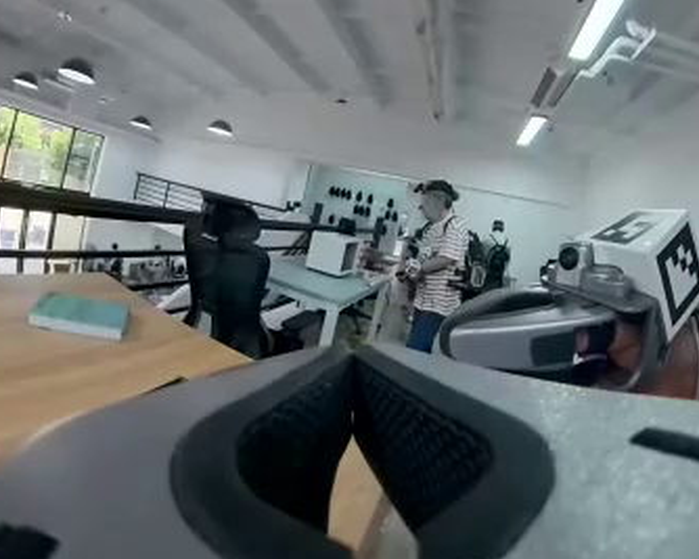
* **estimated 3D distance, the surface at 258,47 to the surface at 139,38:** 7 ft
* **depth reading for the container at 82,315:** 2 ft
